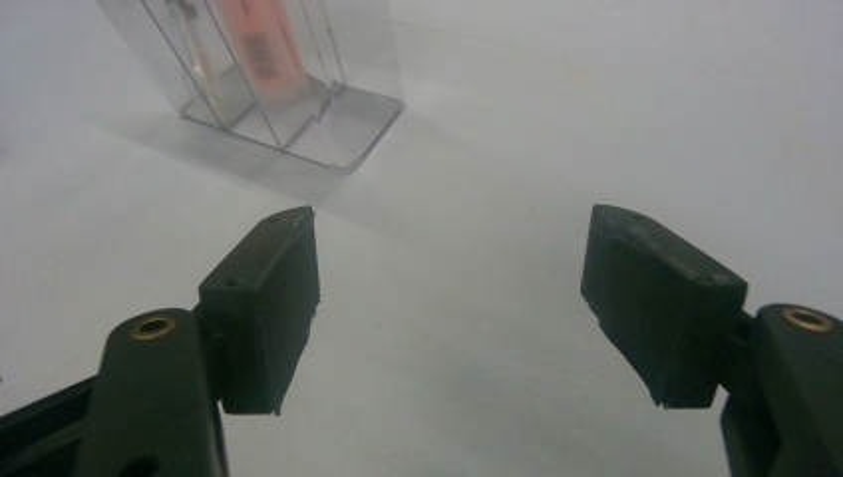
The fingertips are 5.7 centimeters off the table.
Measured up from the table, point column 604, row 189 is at 0.0 centimeters.
